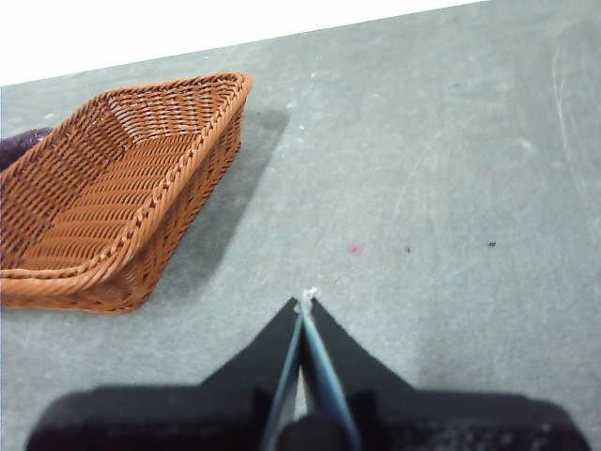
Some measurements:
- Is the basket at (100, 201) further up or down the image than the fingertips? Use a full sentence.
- In the image, the basket at (100, 201) appears further up.
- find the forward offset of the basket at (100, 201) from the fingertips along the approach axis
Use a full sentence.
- The axial distance from the jaws to the basket at (100, 201) is 269mm.
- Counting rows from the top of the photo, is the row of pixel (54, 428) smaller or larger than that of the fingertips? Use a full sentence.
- The row number is larger for pixel (54, 428).
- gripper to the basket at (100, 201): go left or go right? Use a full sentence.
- The lateral correction needed for the basket at (100, 201) is to the left.
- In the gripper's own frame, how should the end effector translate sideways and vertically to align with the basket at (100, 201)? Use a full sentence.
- In the gripper's frame, pointing the fingers straight at the basket at (100, 201) calls for a shift of 196mm to the left and 54mm down.
